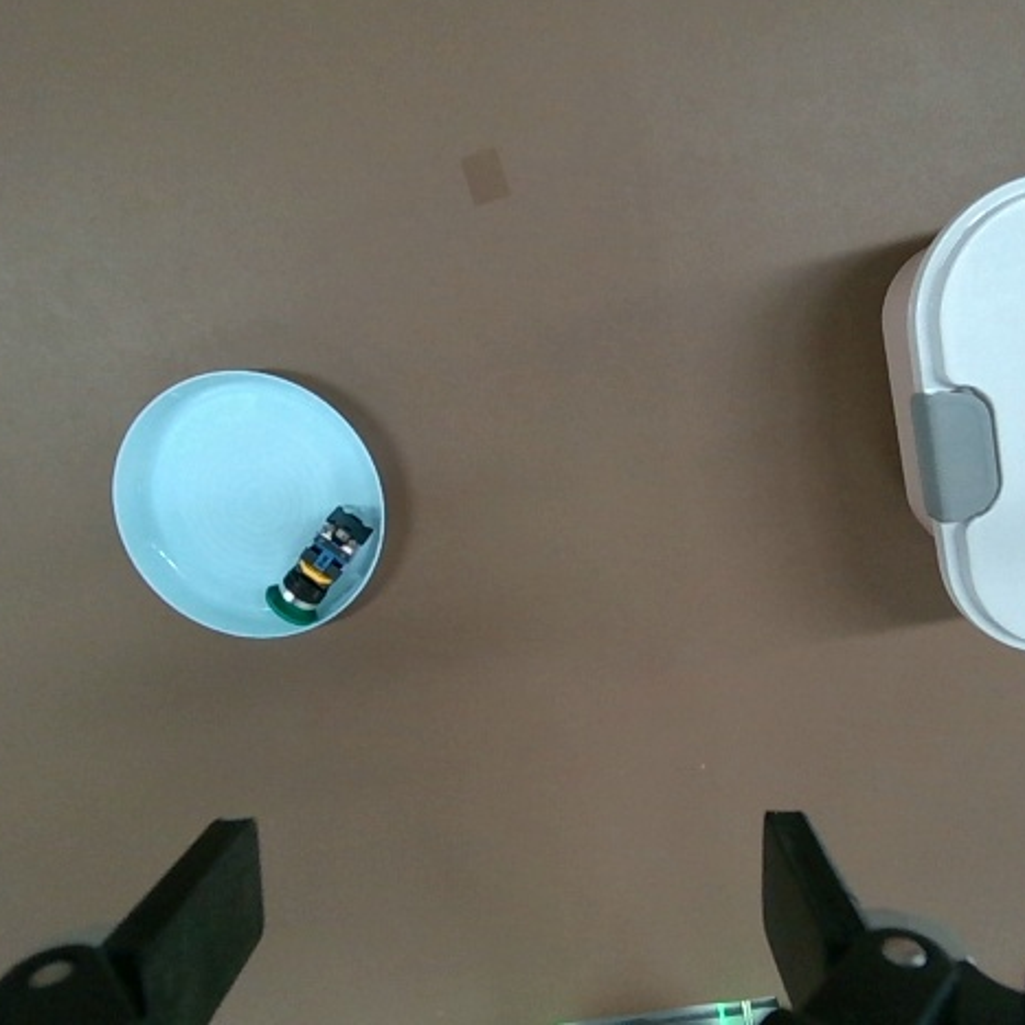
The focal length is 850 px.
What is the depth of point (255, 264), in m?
0.550
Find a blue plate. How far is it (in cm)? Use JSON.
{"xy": [240, 459], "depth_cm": 58.0}
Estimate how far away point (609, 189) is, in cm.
53.1
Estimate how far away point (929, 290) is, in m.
0.396
